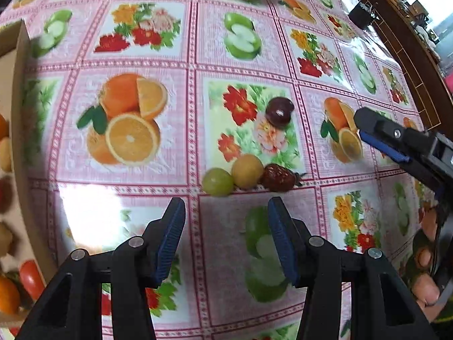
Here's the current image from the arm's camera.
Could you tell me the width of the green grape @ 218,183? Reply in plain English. The width of the green grape @ 218,183 is 0.023 m.
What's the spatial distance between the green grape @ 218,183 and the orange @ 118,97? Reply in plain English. Between the green grape @ 218,183 and the orange @ 118,97, the distance is 0.117 m.
